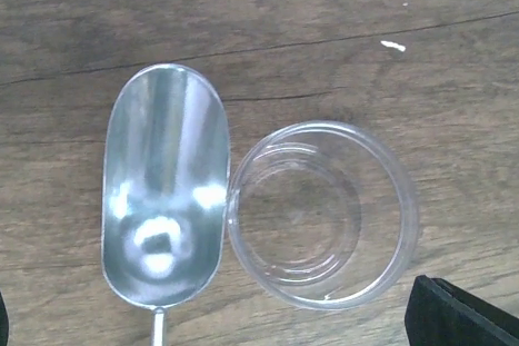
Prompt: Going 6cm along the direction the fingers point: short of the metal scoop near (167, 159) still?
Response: Yep.

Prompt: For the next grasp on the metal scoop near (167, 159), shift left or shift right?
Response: Left.

